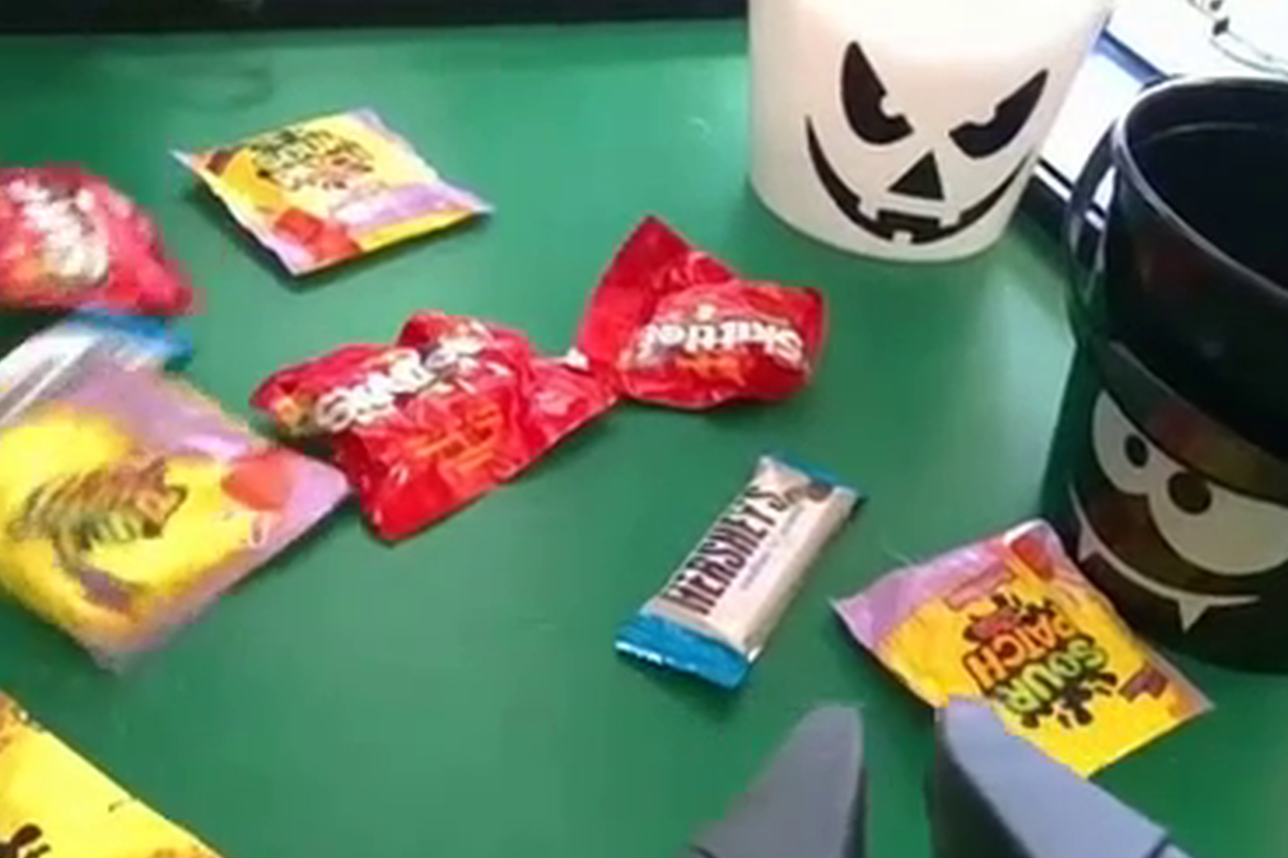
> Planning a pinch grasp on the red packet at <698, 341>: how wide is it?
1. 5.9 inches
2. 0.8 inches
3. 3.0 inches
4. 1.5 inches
3.
